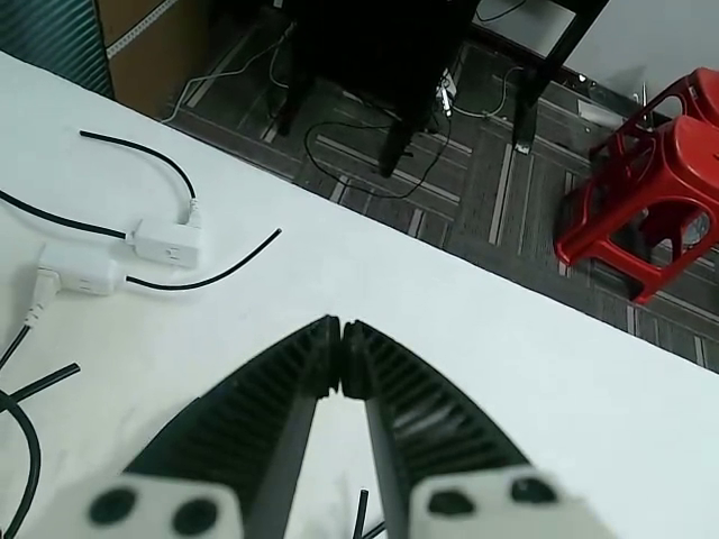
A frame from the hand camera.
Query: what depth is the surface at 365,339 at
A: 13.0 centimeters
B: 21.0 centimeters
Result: A
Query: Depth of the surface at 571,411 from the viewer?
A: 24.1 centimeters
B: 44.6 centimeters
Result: B
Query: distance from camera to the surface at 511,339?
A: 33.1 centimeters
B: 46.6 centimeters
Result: B
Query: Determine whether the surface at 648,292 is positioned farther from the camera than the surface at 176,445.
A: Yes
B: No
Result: A
